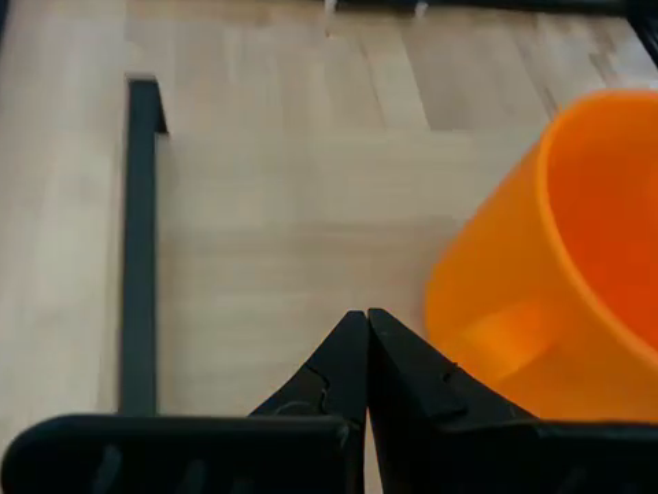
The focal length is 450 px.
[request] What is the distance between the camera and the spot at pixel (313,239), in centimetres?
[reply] 19.6 cm
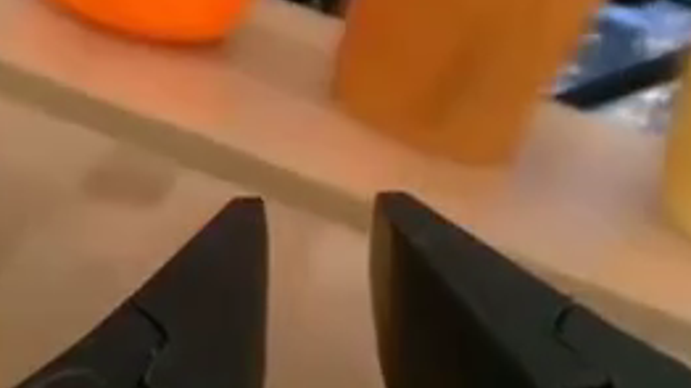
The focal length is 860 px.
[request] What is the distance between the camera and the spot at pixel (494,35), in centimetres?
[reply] 27.0 cm
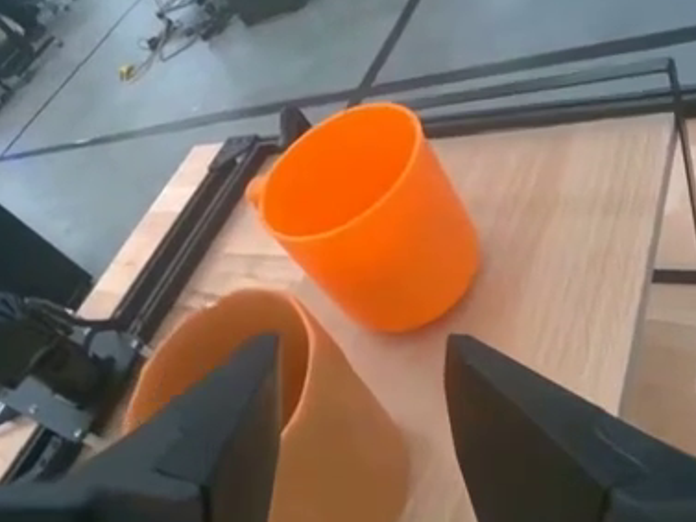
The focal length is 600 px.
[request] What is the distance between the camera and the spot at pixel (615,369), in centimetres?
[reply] 25.5 cm
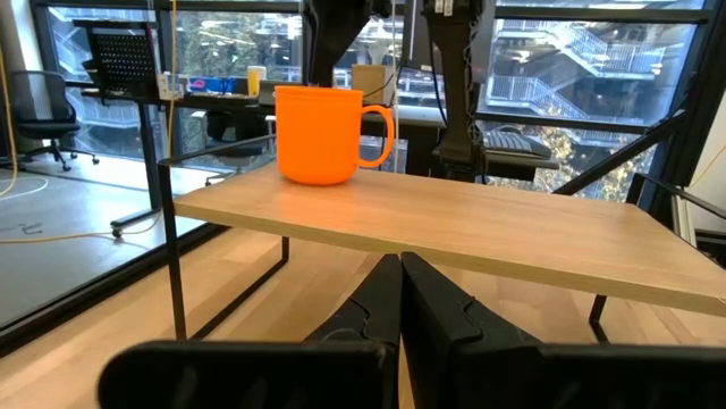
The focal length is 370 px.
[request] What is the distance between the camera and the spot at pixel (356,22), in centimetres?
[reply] 38.7 cm
